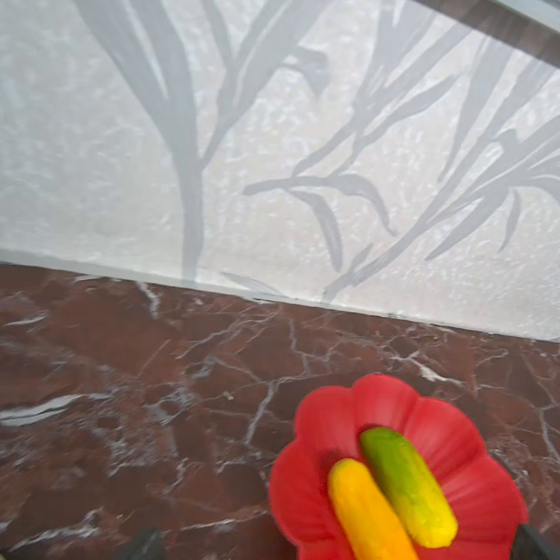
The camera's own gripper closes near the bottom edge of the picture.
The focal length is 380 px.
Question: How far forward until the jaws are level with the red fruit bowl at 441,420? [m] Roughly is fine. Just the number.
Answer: 0.28

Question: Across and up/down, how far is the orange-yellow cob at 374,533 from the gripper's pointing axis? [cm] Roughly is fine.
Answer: right by 3 and down by 20

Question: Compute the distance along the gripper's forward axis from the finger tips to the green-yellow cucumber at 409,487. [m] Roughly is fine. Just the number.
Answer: 0.20

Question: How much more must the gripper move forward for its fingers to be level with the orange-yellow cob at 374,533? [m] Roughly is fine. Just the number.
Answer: 0.16

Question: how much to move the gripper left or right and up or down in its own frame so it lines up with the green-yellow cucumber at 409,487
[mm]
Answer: right by 72 and down by 197

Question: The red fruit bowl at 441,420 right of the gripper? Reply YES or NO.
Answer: YES

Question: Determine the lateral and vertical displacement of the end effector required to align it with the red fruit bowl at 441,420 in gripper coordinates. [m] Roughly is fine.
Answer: right by 0.12 and down by 0.19

